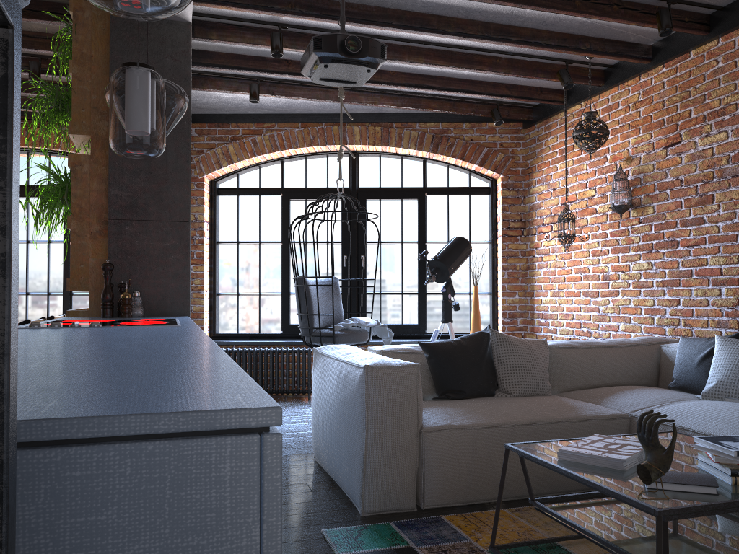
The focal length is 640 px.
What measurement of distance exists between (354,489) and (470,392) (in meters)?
0.91

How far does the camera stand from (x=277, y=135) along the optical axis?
6201mm

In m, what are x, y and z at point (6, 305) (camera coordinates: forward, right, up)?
(0.32, -0.18, -0.01)

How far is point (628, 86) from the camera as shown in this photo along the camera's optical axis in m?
4.85

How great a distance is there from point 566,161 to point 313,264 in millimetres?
39277

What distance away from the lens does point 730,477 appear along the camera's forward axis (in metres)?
1.81

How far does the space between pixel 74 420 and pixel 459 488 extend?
254 cm

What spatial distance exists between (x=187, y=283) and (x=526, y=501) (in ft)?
6.58

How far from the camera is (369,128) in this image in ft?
20.4

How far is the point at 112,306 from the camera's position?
3132 millimetres

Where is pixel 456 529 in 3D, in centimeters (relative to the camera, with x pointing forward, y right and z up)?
(256, 35, -99)

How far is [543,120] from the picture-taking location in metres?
5.92

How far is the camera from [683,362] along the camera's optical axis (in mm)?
3642

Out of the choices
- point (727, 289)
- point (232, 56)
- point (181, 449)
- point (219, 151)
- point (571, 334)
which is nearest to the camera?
point (181, 449)

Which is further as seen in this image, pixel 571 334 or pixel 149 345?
pixel 571 334

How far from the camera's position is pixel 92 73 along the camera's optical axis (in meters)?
3.41

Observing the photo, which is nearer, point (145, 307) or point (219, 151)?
point (145, 307)

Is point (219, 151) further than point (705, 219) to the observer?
Yes

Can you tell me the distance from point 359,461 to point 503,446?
0.67 meters

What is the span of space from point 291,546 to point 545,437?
128cm

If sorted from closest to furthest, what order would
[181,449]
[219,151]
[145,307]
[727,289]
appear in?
[181,449] < [145,307] < [727,289] < [219,151]

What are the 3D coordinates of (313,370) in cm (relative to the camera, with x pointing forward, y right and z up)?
(363, -32, -51)

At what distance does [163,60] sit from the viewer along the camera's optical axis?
338cm
